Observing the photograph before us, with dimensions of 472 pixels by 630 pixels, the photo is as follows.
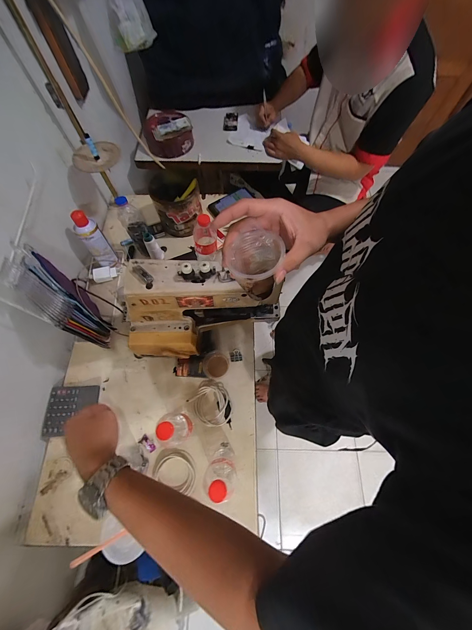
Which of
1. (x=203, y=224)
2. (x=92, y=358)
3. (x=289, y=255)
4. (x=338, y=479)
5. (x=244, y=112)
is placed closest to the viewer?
(x=289, y=255)

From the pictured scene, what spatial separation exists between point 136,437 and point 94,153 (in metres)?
0.760

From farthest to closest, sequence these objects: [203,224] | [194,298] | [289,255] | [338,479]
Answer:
[338,479], [203,224], [194,298], [289,255]

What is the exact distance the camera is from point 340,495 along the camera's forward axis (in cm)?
125.3

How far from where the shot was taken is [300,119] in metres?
1.073

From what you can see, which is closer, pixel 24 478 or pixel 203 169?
pixel 24 478

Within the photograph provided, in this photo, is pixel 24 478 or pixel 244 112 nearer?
pixel 24 478

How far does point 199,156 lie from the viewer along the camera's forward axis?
100.0 centimetres

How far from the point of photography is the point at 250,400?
0.687m

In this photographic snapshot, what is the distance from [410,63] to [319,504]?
5.600 ft

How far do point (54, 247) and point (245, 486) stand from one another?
789 mm

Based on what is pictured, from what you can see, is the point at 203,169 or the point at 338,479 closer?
the point at 203,169

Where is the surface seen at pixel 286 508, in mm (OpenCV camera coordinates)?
(245, 937, 1220)

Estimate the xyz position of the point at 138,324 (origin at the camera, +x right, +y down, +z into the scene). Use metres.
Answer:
(-0.241, 0.024, 0.622)

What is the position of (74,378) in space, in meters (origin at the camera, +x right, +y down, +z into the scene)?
(-0.451, 0.177, 0.700)

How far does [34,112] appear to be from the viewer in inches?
23.77

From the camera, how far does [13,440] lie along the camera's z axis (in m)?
0.623

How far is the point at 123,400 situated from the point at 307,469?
108.9 centimetres

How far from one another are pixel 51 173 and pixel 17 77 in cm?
21.9

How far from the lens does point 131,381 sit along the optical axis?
2.304 ft

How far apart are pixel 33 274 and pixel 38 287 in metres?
0.031

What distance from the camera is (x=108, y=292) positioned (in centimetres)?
81.3

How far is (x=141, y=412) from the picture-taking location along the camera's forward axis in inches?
26.39
